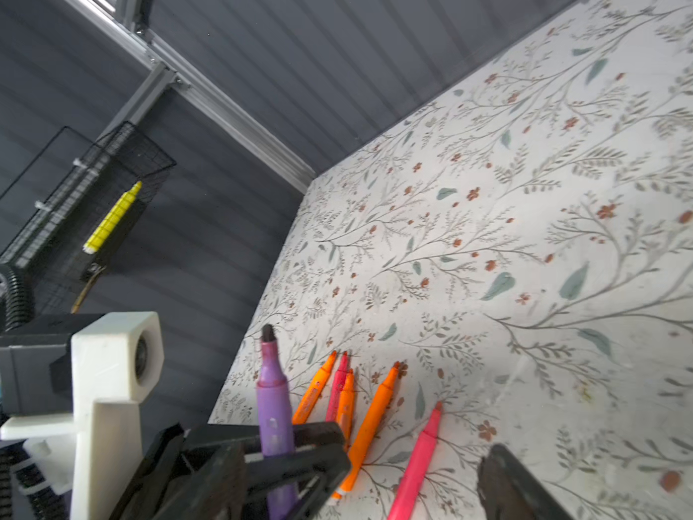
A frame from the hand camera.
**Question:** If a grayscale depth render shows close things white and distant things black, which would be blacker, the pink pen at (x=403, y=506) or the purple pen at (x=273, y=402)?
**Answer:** The pink pen

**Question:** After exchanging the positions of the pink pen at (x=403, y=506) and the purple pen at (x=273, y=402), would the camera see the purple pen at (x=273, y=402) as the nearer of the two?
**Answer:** No

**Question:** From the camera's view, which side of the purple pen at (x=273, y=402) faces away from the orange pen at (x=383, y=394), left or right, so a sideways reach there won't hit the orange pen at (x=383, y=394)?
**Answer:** Left

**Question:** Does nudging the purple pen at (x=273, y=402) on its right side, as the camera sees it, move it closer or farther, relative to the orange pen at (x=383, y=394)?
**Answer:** Farther

